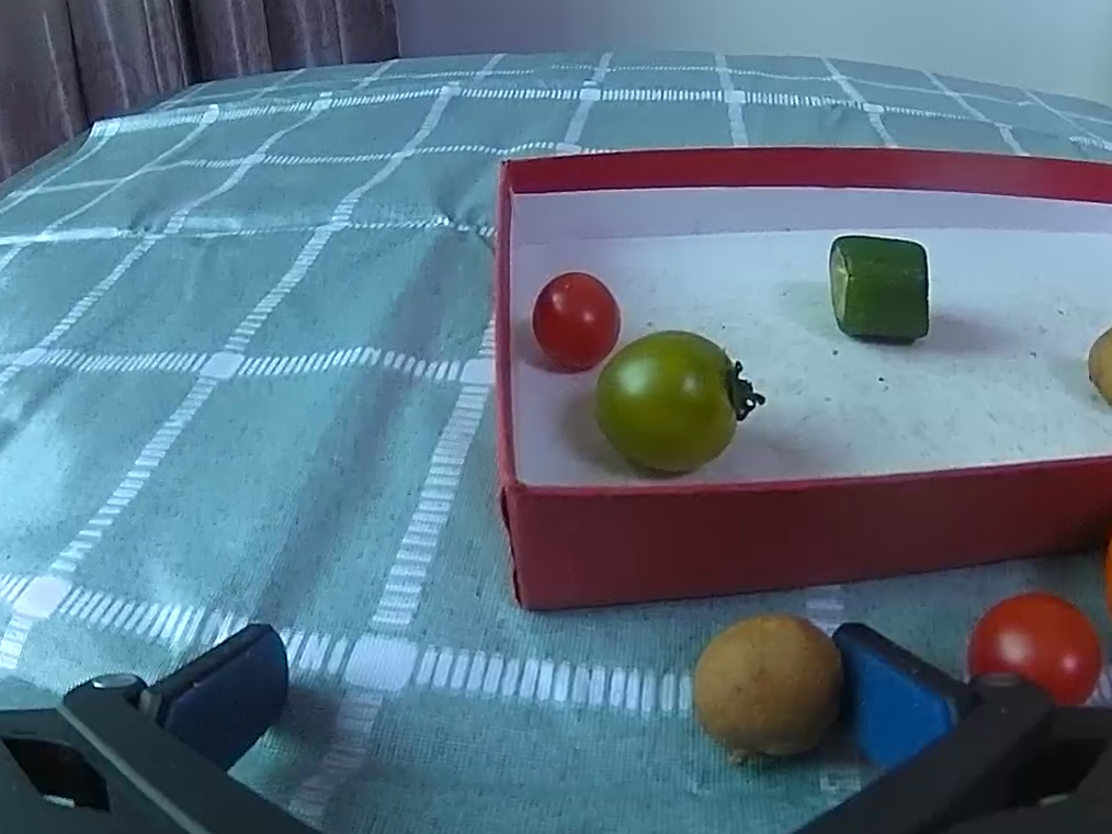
Suppose the red cherry tomato near (1040, 638) and the green tomato near (674, 399) swapped spots. In the image, which side of the green tomato near (674, 399) would the red cherry tomato near (1040, 638) then be on: right or left? left
Which half of the frame is the better place to drop a tool that must not touch the part of the red-rimmed white tray near (973, 444), right or left? left
Does moving the red cherry tomato near (1040, 638) leftward, as the camera sees it, eat into the gap between it and the green tomato near (674, 399)? yes
Left or right: which direction should I push the red-rimmed white tray near (973, 444) to close its gap with the photo's centre line? left
